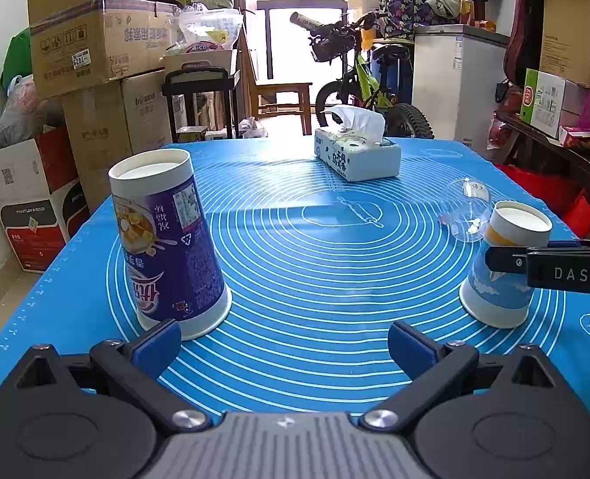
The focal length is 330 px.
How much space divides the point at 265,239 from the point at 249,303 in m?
0.09

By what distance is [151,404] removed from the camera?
0.06m

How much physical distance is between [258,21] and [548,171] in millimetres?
2607

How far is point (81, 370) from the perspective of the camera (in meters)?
0.08

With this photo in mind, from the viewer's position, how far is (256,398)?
0.602ft

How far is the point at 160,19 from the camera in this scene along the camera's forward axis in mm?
775

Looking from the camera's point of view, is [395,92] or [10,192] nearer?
[10,192]

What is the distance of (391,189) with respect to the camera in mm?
436

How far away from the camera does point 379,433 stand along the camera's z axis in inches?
2.15

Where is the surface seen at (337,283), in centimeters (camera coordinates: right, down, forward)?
(3.6, 3.7, 27.4)

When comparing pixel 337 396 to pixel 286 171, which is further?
pixel 286 171

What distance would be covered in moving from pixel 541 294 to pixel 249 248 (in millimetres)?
294

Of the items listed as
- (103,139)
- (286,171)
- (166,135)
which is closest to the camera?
(286,171)

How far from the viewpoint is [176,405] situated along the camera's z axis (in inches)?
2.43

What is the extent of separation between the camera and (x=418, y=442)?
49 millimetres

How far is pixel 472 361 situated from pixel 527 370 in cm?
1.9

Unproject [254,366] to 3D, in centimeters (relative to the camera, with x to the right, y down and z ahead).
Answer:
(-2.7, 8.4, 20.5)

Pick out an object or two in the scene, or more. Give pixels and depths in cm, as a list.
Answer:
- upside-down purple cup (171,248): 19.1 cm
